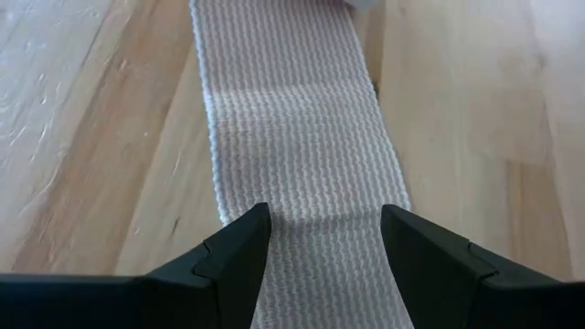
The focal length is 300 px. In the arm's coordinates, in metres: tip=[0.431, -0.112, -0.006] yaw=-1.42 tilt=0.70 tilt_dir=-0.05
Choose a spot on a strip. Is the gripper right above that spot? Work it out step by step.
Strip: at (303, 156)
Spot straight below the gripper: (322, 218)
Offset right in the image: about -0.008 m
Offset up in the image: about 0.021 m
Image right, in the arm's axes = (cos(yaw), sin(yaw)) = (cos(-1.42), sin(-1.42)) = (0.150, -0.989)
Image up, in the arm's axes = (-sin(yaw), cos(yaw)) = (0.989, 0.150)
Move = offset right * image right + offset up * image up = -0.008 * (0.150, -0.989) + 0.021 * (0.989, 0.150) = (0.020, 0.011) m
Goal = tip + move = (0.431, -0.112) + (0.020, 0.011) = (0.451, -0.101) m
Distance to move = sqrt(0.020^2 + 0.011^2) = 0.023 m
Lined up (within 0.02 m)? 0.023 >= 0.02, so no
